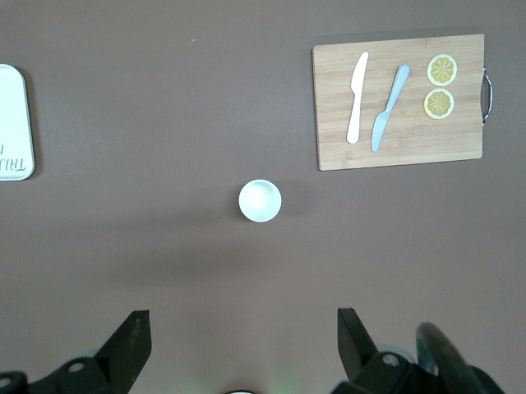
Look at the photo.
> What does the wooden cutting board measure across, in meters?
Approx. 0.329 meters.
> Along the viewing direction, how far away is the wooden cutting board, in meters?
Approx. 0.632 meters.
